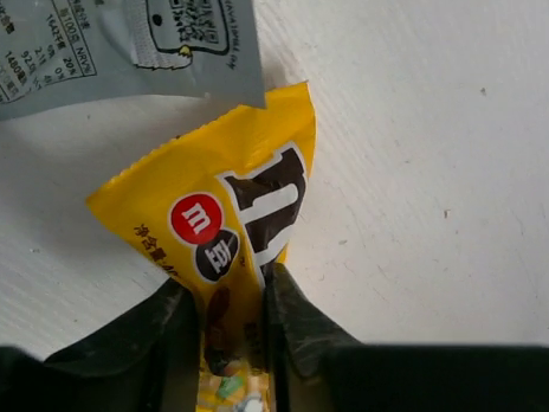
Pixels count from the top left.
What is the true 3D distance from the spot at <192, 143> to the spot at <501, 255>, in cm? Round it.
15 centimeters
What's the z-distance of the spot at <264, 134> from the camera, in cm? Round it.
12 centimeters
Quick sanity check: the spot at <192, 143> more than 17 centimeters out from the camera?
nope
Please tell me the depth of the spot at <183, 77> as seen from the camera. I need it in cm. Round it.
11 centimeters
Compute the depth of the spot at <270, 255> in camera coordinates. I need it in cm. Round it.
13 centimeters
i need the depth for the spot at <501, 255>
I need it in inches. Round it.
8 inches
